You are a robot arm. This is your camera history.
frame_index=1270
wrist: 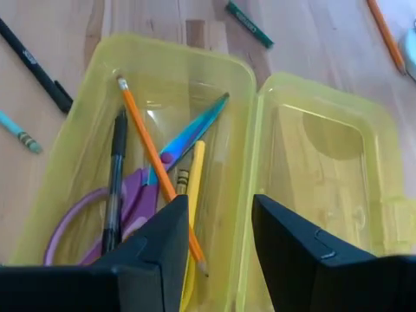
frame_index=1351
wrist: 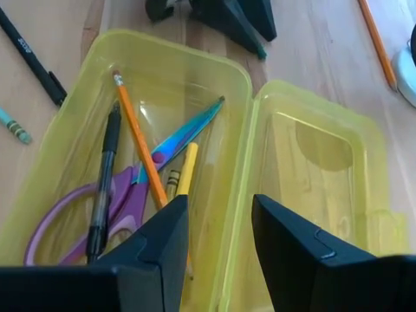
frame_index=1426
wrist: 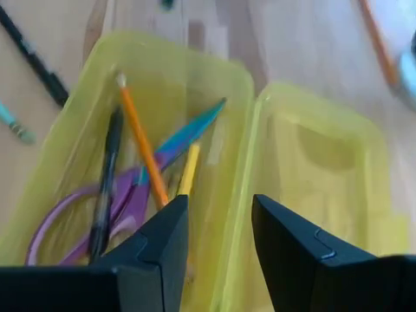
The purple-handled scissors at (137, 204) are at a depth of 0.212 meters.
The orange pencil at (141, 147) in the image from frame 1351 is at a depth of 0.228 meters.
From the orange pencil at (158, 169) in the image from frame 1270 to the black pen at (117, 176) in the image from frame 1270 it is 0.033 meters.
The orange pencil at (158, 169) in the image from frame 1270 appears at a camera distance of 0.223 meters.
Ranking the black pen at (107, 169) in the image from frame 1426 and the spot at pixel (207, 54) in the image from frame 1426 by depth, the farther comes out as the spot at pixel (207, 54) in the image from frame 1426.
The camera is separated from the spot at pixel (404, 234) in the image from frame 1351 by 0.264 meters.
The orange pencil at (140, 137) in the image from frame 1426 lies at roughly 0.233 meters from the camera.
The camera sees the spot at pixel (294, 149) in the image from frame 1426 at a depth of 0.273 meters.
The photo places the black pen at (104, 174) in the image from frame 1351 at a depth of 0.213 meters.
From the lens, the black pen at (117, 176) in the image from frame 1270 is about 0.218 meters away.
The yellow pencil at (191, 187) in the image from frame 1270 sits 0.230 meters from the camera.
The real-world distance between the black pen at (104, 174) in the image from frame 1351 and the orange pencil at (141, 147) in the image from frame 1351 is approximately 0.036 meters.
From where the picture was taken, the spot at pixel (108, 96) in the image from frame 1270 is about 0.254 meters away.
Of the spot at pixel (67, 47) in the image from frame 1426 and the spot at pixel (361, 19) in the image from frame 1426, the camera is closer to the spot at pixel (67, 47) in the image from frame 1426.
